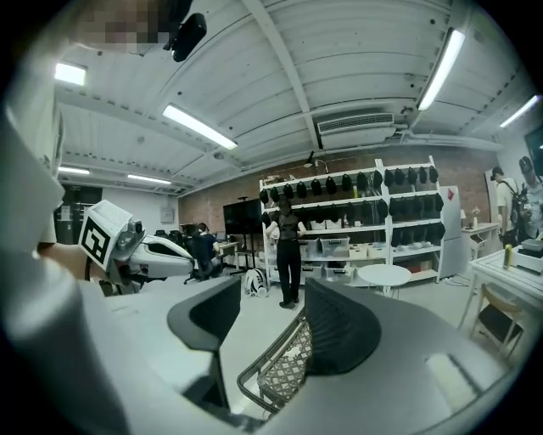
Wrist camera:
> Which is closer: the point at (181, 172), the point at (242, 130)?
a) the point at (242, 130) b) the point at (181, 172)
a
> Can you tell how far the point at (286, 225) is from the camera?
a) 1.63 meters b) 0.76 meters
a
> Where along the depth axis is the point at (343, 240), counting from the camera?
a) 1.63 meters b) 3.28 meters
a
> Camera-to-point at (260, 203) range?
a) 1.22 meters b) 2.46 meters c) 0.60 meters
b
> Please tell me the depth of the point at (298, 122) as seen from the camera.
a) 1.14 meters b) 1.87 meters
b
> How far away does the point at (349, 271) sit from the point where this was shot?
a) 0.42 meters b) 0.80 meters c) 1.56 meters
c
